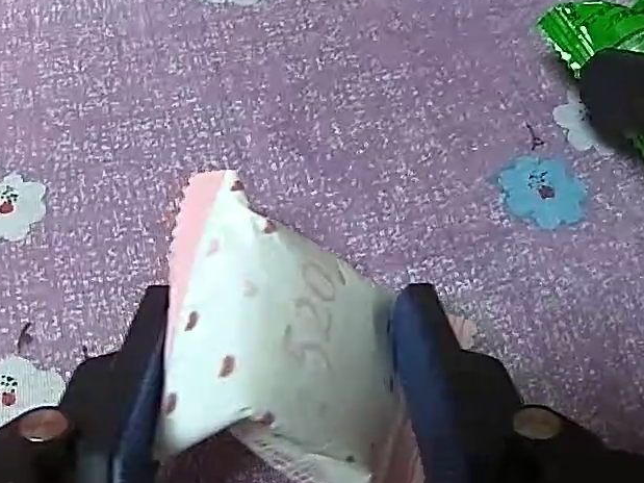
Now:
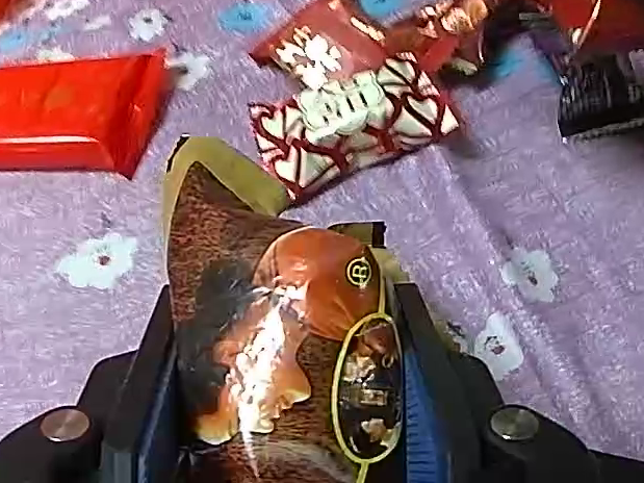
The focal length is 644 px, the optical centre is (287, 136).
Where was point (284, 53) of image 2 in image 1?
out of view
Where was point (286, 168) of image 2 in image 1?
out of view
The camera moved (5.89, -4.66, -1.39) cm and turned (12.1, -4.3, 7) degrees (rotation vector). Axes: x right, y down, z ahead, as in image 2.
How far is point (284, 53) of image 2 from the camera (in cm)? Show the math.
Same point in image 1: out of view, so can't triangulate
Depth ≈ 25.0 cm
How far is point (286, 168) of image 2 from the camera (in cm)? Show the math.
Same point in image 1: out of view, so can't triangulate
Depth ≈ 21.2 cm
